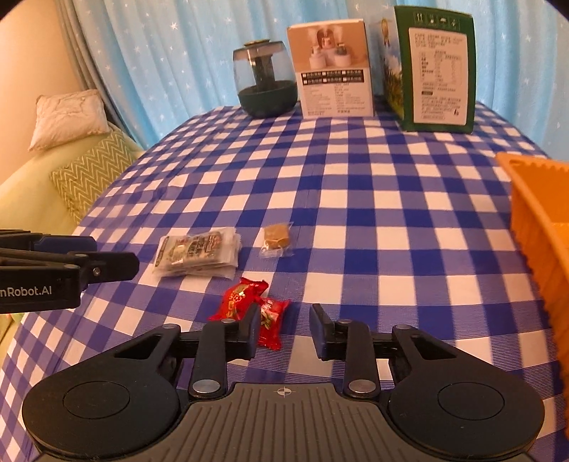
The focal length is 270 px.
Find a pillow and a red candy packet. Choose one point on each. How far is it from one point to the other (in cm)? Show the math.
Pillow: at (80, 182), depth ≈ 86.8 cm
Red candy packet: at (271, 308), depth ≈ 17.5 cm
Gap across the image ≈ 91.3 cm
Depth gap = 86.8 - 17.5 = 69.3 cm
Distance = √(gap across the image² + depth gap²) = √(91.3² + 69.3²) = 114.6 cm
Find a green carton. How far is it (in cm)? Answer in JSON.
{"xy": [427, 47], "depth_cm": 24.9}
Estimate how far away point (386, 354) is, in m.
0.083
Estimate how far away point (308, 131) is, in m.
0.406
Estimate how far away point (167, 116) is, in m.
1.038
